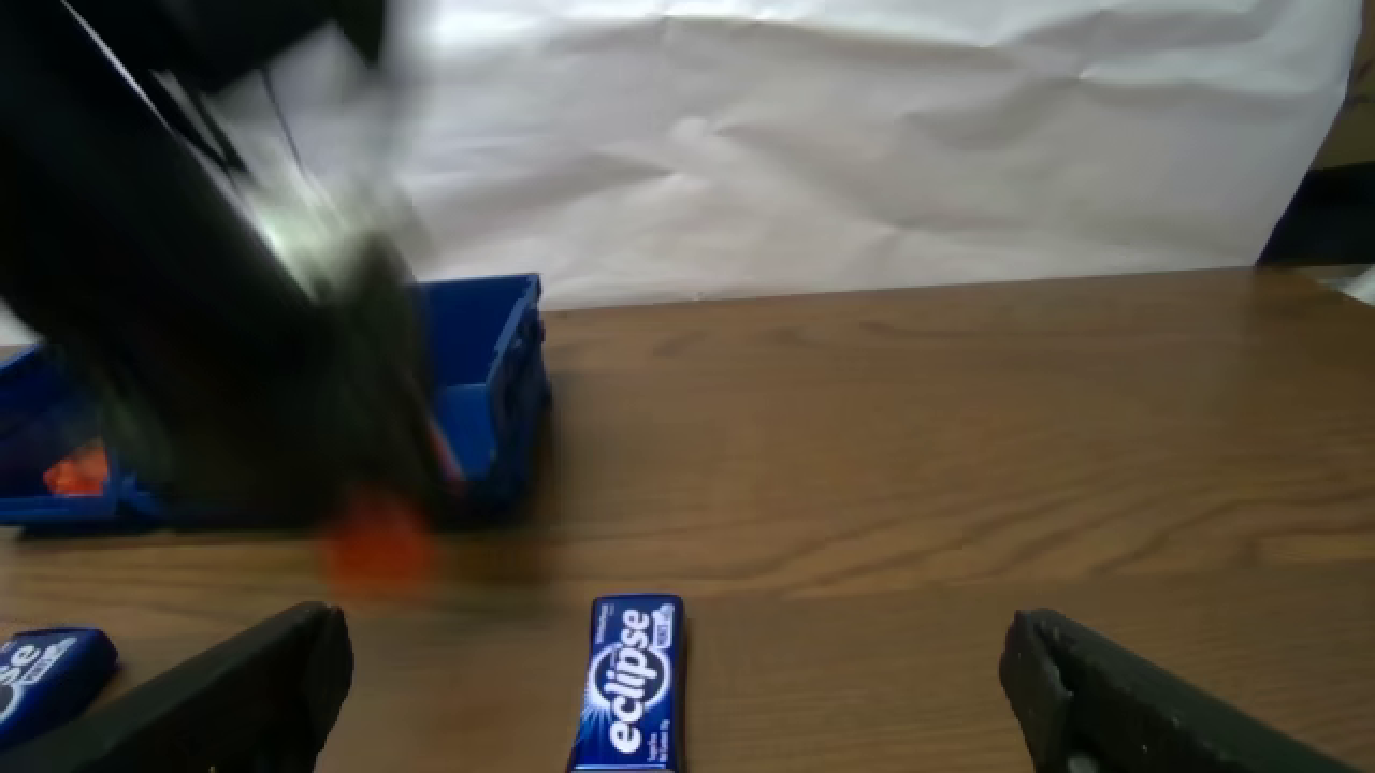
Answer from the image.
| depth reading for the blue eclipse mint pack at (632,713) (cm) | 24.6 |
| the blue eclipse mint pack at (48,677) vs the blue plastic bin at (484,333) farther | blue plastic bin |
